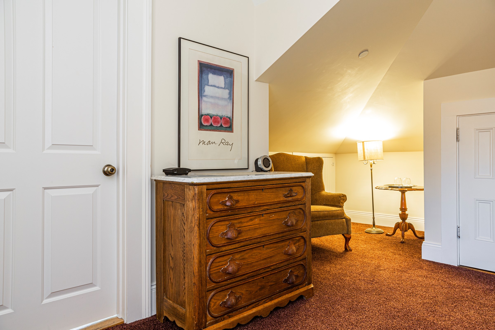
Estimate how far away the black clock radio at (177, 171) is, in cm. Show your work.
Opposite edges: (162, 171), (191, 170)
Actual size ≈ 16.1 cm
Size in pixels = √((191 − 162)² + (171 − 170)²) = 29 px
Focal length ≈ 300 px
Depth = focal length × actual size ÷ size in pixels = 300 × 16.1 ÷ 29 = 166.6 cm
